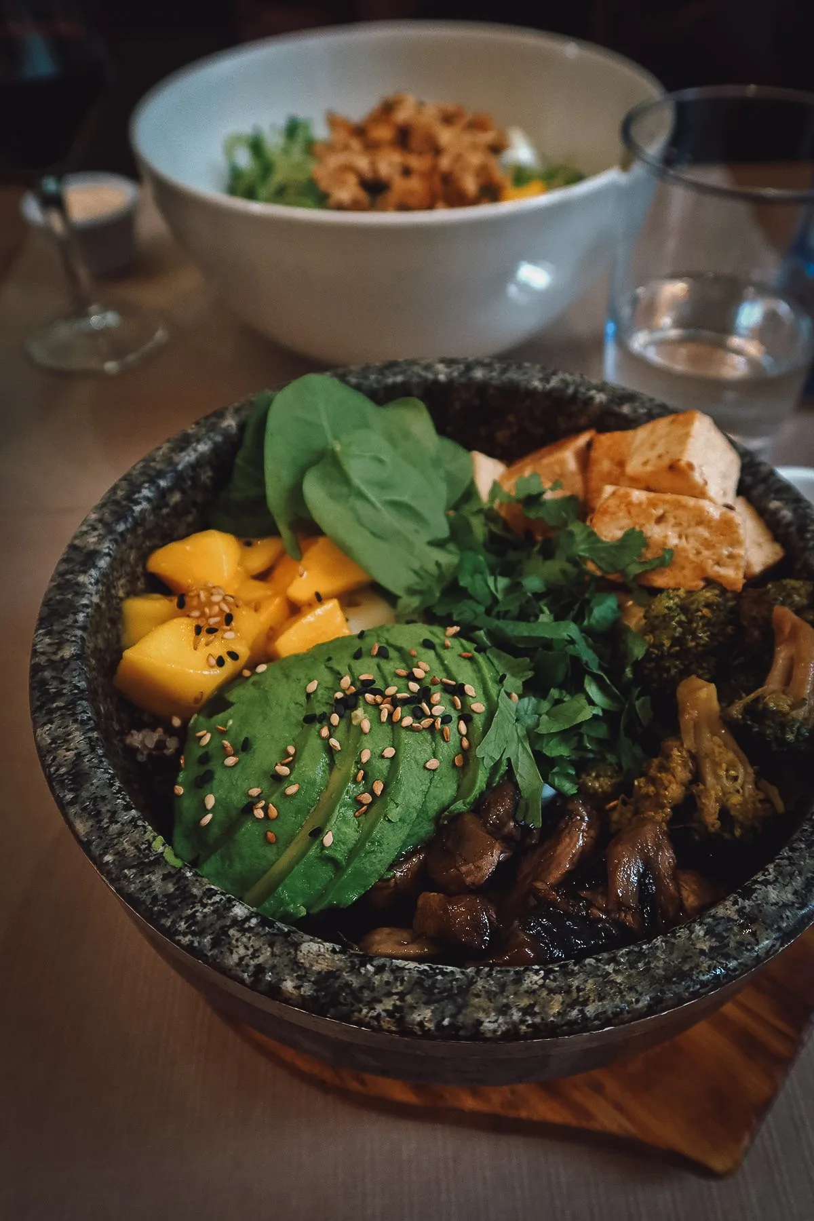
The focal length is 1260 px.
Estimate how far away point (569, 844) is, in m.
0.289
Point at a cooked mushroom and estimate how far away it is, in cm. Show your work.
Location: (644, 878)
Edge pixels: (636, 821), (650, 931)
Span in the image = √((650 − 636)² + (931 − 821)²) = 111 px
Real span ≈ 2.4 cm
Depth = focal length × real span ÷ span in the image = 1260 × 2.4 ÷ 111 = 27.2 cm
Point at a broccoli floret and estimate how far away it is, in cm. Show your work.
Location: (720, 767)
Edge pixels: (685, 679), (746, 833)
Span in the image = √((746 − 685)² + (833 − 679)²) = 166 px
Real span ≈ 3.8 cm
Depth = focal length × real span ÷ span in the image = 1260 × 3.8 ÷ 166 = 28.8 cm
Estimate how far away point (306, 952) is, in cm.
24.7
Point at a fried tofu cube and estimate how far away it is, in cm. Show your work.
Location: (679, 532)
Edge pixels: (599, 502), (745, 566)
Span in the image = √((745 − 599)² + (566 − 502)²) = 159 px
Real span ≈ 4.1 cm
Depth = focal length × real span ÷ span in the image = 1260 × 4.1 ÷ 159 = 32.5 cm
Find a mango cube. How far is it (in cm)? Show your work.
Location: (177, 668)
Edge pixels: (116, 684), (248, 650)
Span in the image = √((248 − 116)² + (684 − 650)²) = 136 px
Real span ≈ 3.4 cm
Depth = focal length × real span ÷ span in the image = 1260 × 3.4 ÷ 136 = 31.5 cm
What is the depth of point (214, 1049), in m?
0.309
